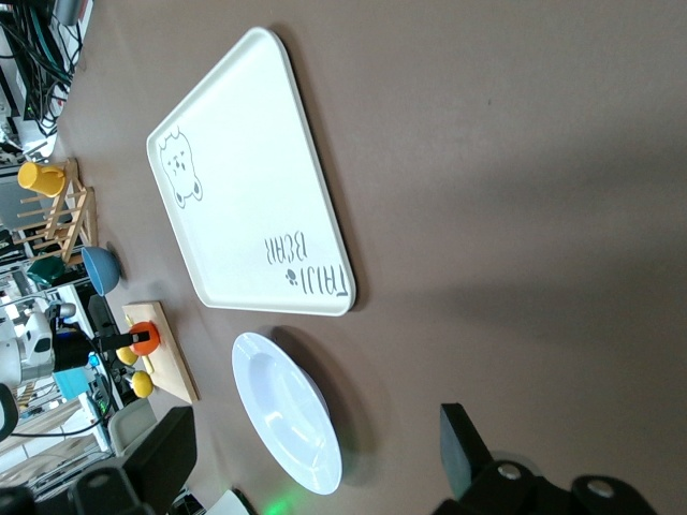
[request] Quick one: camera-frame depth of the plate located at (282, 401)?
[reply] 567 millimetres
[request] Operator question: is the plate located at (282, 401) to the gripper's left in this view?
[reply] yes
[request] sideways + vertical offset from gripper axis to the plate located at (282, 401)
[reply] left by 72 millimetres, down by 181 millimetres
